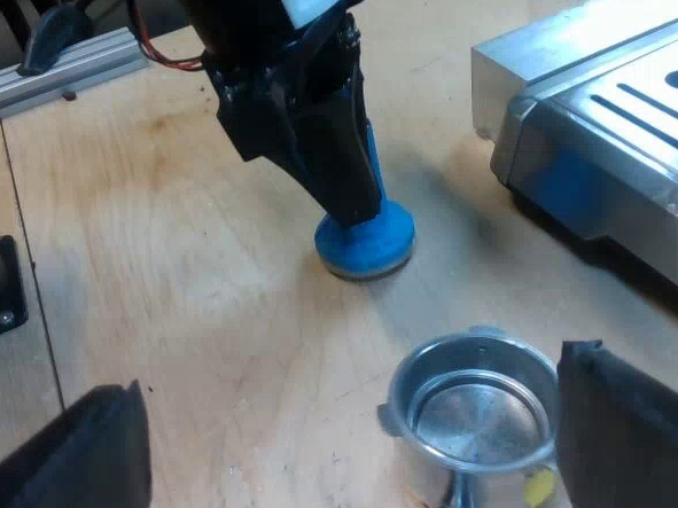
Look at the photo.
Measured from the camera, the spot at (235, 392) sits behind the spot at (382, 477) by 4.1 cm.
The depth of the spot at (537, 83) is 35.1 cm.
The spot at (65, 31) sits 55.5 cm from the camera.
